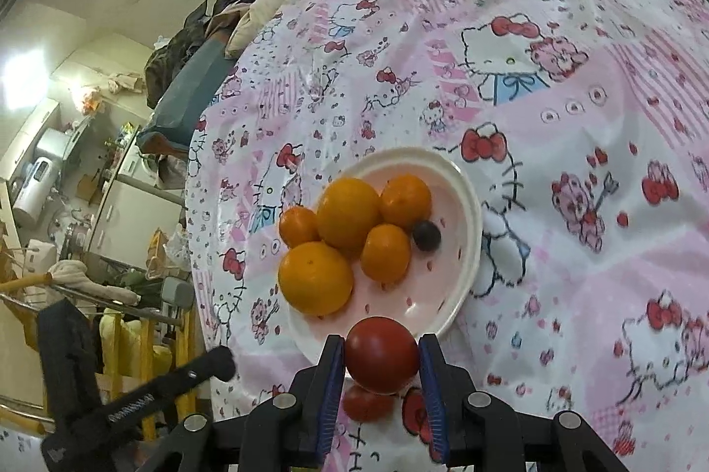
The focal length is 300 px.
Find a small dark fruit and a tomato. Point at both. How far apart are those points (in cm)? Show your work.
Small dark fruit: at (425, 234), depth ≈ 21.9 cm
Tomato: at (381, 351), depth ≈ 11.0 cm
Gap in the image plane ≈ 6.4 cm
Depth gap = 21.9 − 11.0 = 10.9 cm
Total distance = √(gap in the image plane² + depth gap²) = √(6.4² + 10.9²) = 12.6 cm
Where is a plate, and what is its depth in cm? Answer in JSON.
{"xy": [425, 303], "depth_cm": 21.9}
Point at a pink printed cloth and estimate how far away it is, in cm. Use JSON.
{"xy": [603, 87], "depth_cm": 14.9}
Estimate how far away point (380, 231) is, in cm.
22.2
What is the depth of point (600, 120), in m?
0.152
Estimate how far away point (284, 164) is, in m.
0.376
